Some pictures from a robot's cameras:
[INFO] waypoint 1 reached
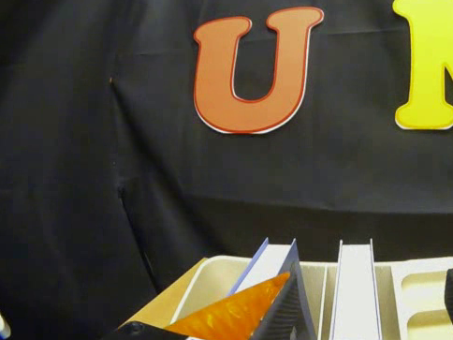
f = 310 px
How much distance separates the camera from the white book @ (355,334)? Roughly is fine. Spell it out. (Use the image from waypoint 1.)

fifteen centimetres

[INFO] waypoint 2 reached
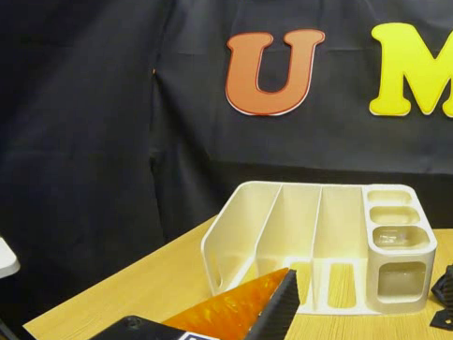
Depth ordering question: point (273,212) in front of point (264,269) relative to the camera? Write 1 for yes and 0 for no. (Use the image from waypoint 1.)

0

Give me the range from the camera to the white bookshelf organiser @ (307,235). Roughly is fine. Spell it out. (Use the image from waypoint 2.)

fifty-eight centimetres

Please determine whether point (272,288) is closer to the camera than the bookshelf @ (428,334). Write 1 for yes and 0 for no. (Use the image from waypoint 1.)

1

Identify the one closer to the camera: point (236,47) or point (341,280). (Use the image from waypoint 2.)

point (341,280)

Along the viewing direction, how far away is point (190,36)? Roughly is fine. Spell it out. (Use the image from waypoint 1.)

sixty-five centimetres

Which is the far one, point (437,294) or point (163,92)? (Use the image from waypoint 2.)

point (163,92)

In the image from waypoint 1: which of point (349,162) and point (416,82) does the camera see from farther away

point (349,162)

